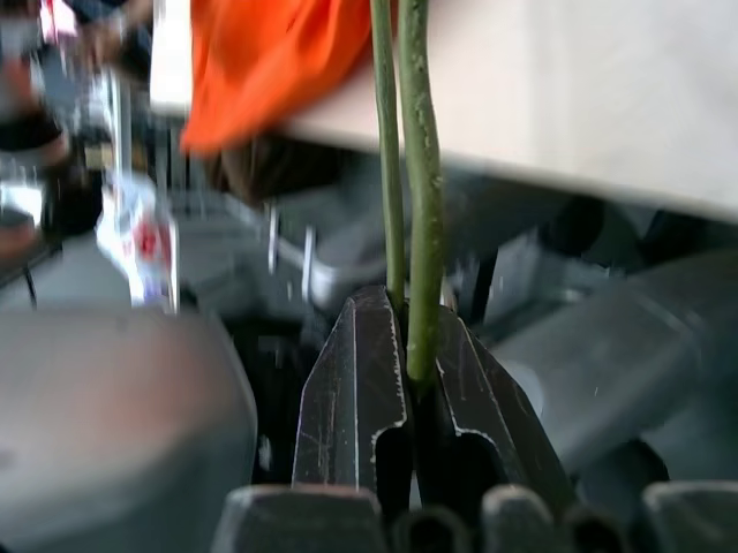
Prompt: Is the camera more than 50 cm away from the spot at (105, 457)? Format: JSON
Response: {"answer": false}

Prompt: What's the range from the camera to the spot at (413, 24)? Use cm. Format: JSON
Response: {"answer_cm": 6.2}

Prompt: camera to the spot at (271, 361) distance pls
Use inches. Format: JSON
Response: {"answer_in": 13.3}

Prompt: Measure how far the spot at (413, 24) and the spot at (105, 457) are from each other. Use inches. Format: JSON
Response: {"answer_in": 9.5}

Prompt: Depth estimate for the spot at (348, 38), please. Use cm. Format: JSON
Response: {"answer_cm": 18.8}

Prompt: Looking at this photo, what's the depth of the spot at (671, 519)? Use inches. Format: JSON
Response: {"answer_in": 1.8}

